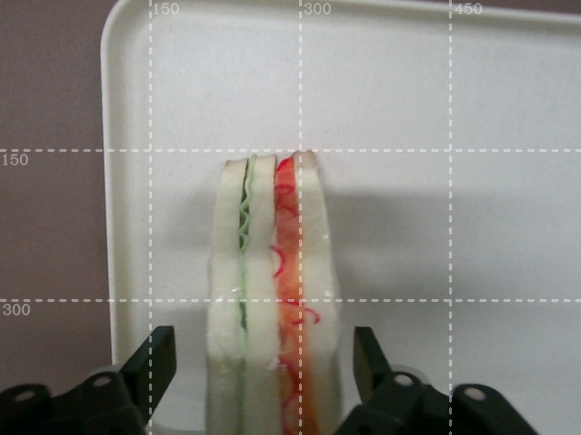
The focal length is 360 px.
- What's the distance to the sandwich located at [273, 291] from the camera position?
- The estimated depth of the sandwich located at [273, 291] from the camera is 5.3 inches.
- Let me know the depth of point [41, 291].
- In this image, the depth of point [41, 291] is roughly 8.0 inches.
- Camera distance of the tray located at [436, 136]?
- The range from the camera to the tray located at [436, 136] is 7.4 inches.
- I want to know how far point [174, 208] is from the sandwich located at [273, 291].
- The straight-line distance between point [174, 208] and the sandwich located at [273, 291] is 3.4 inches.
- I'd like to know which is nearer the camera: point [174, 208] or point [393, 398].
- In the depth comparison of point [174, 208] and point [393, 398], the closer one is point [393, 398].
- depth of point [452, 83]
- The z-distance from the camera to point [452, 83] is 7.2 inches.
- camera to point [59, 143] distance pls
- As far as I can tell, point [59, 143] is 7.4 inches from the camera.
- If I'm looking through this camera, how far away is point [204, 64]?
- Along the camera's viewing axis, point [204, 64] is 7.0 inches out.
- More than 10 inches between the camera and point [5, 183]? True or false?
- false
